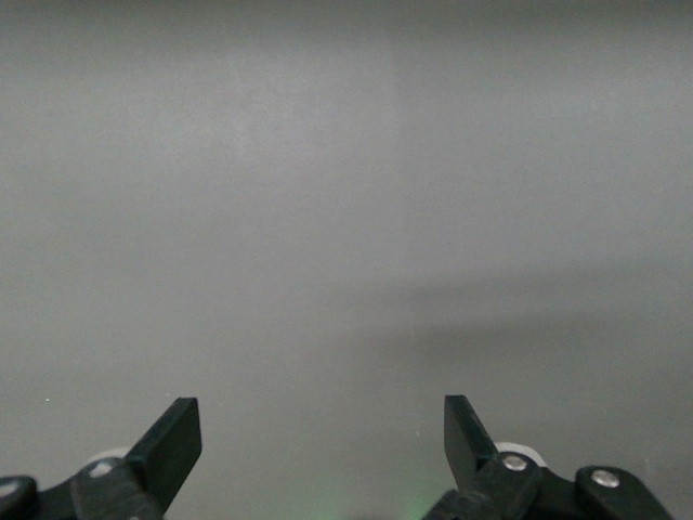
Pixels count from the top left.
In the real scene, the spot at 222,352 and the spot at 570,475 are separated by 57.9 cm, point to point.
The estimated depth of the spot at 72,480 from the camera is 10.3 cm.
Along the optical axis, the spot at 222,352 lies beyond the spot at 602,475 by 52.9 cm.
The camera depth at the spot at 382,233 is 59.1 cm.
